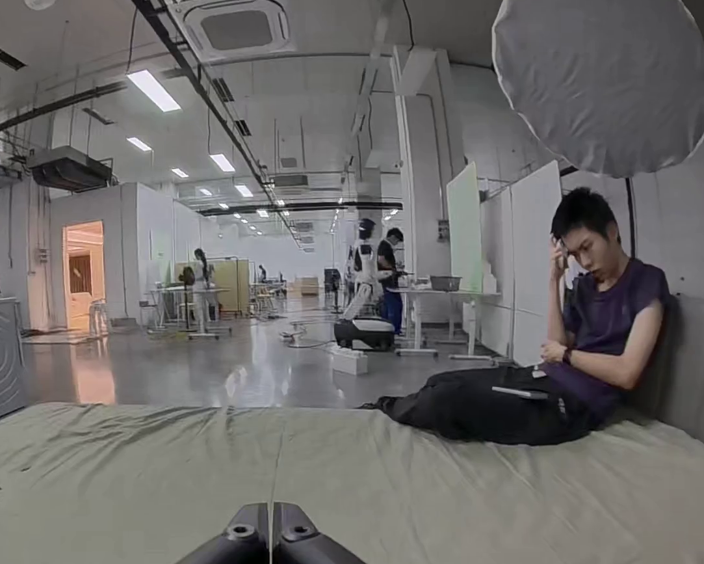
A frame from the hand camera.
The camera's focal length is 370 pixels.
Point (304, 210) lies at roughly 7.32 m from the camera.
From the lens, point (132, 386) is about 2.88 m away.
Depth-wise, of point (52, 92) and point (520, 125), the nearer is point (52, 92).
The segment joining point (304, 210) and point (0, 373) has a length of 6.17 m.
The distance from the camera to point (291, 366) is 3.68 m.
